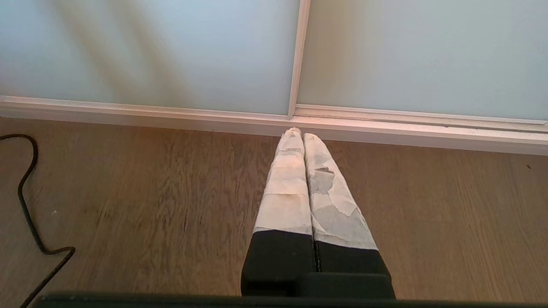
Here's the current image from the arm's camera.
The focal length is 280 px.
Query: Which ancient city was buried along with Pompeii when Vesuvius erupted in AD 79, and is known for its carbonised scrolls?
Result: Herculaneum
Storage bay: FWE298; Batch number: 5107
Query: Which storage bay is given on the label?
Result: FWE298
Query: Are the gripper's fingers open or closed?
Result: Closed, or nearly so
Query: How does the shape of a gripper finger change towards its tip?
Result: It tapers to a narrow, rounded tip.
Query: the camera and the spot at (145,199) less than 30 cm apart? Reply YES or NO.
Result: NO
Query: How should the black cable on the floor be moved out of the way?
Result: Lift it gently and set it aside without yanking it, as it may be plugged in.
